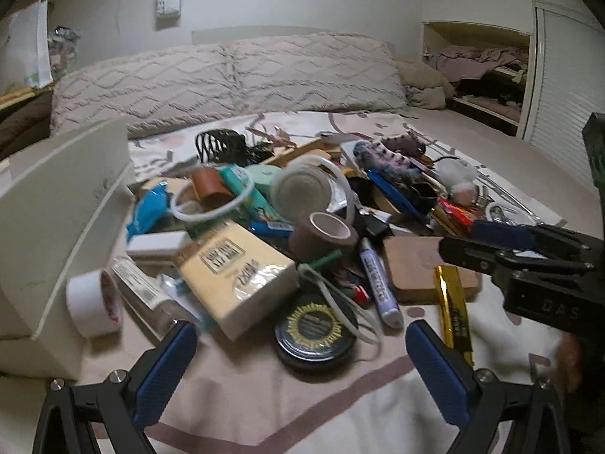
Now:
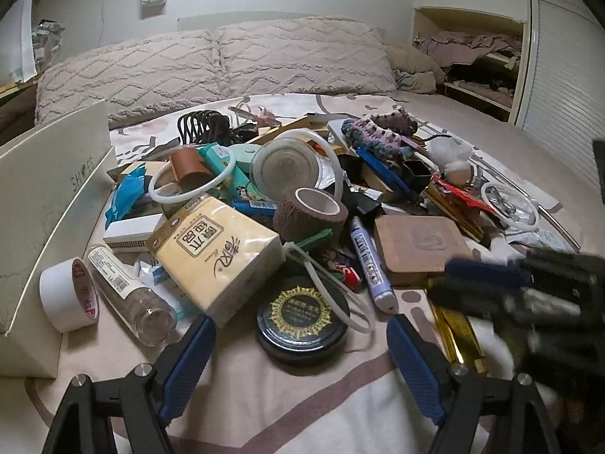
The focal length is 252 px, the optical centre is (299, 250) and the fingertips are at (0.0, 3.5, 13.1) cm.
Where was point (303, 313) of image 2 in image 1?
[317, 327]
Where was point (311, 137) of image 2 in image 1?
[324, 163]
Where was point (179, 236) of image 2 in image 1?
[204, 255]
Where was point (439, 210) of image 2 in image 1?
[443, 231]
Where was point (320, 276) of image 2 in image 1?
[332, 294]
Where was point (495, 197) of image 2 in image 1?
[499, 217]
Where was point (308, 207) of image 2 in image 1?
[321, 231]
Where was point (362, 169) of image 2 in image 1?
[372, 191]
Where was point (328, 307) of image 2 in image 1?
[339, 322]
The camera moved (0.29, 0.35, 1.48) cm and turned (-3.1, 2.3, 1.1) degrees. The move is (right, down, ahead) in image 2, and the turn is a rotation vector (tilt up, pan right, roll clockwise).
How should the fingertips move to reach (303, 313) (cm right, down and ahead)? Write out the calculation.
In image 1: (317, 327)
Lens distortion: small
Without the rotation = (317, 327) rotated by (3.1, -2.3, -1.1) degrees = (308, 312)
Parallax in x = 308 - 303 = 5 px, too small to triangulate
Estimated depth: about 12.1 cm
Right of the camera = (x - centre x) * depth / focal length = (303 - 299) * 12.1 / 252 = 0.2 cm
Down from the camera = (y - centre y) * depth / focal length = (313 - 250) * 12.1 / 252 = 3.0 cm
Offset = (right, down, depth) - fingertips = (0.2, 3.0, 12.1) - (0.0, 3.5, 13.1) = (0.2, -0.5, -1.0) cm
Between the fingers? yes
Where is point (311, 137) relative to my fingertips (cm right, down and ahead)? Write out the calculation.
In image 1: (324, 163)
Lens distortion: too large to triangulate
Estimated depth: about 16.3 cm
Right of the camera: about 0.9 cm
Down from the camera: about -7.9 cm
Offset = (right, down, depth) - fingertips = (0.9, -7.9, 16.3) - (0.0, 3.5, 13.1) = (0.9, -11.4, 3.2) cm
Between the fingers? no
